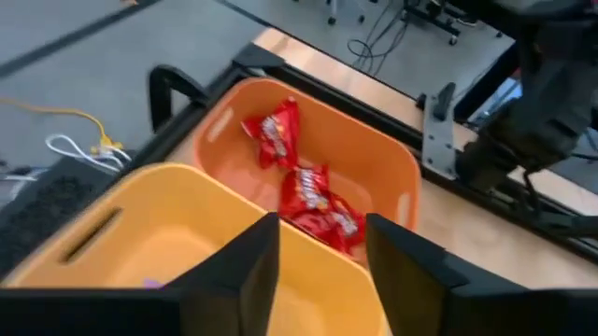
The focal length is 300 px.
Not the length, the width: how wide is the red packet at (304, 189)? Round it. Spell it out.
five centimetres
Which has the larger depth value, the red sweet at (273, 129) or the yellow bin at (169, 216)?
the red sweet
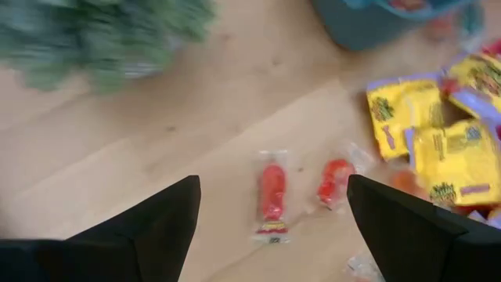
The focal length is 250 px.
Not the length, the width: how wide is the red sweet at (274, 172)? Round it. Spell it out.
two centimetres
